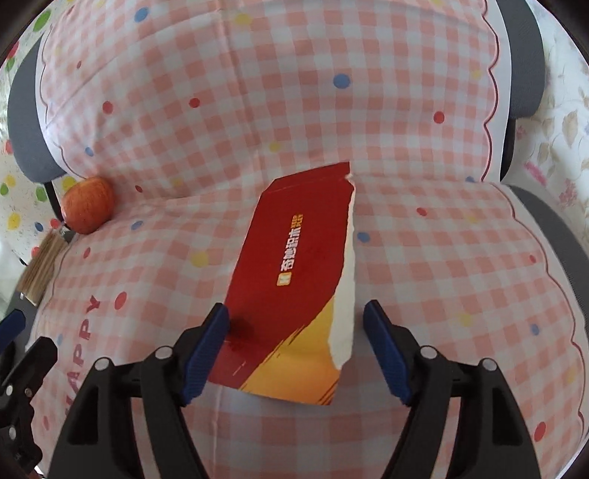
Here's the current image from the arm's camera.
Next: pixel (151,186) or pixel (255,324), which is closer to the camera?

pixel (255,324)

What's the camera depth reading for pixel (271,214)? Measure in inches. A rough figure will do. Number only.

6

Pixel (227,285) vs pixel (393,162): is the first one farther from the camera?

Nope

